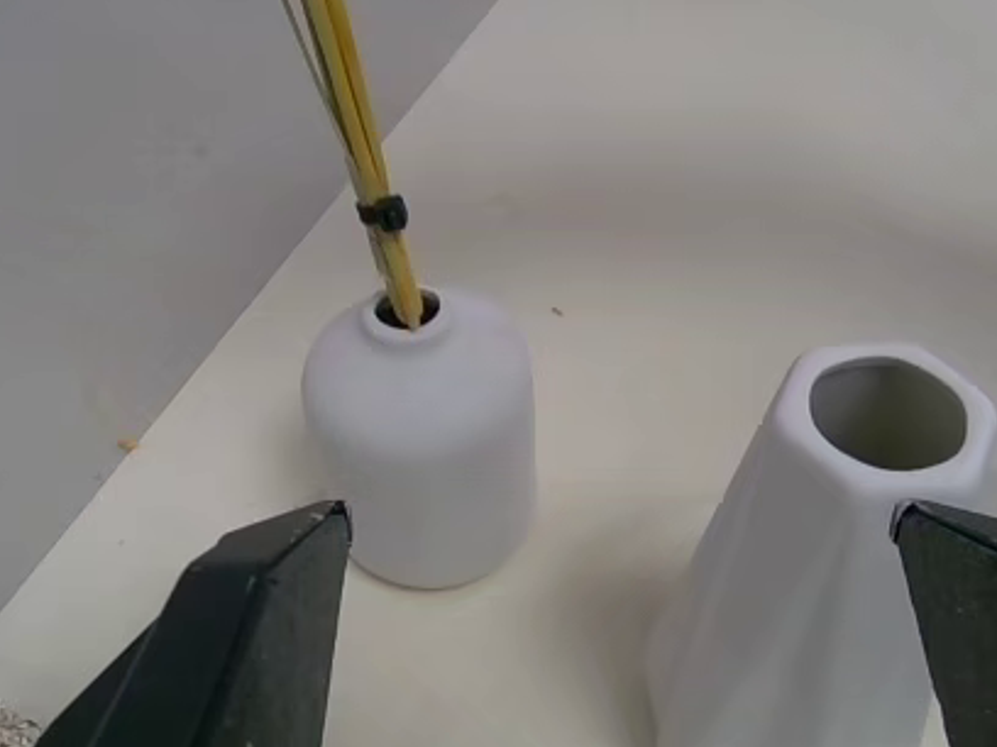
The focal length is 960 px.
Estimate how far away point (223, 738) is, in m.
0.064
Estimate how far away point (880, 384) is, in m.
0.194
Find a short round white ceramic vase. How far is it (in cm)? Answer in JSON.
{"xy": [416, 413], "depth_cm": 26.7}
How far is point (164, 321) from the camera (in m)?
0.414
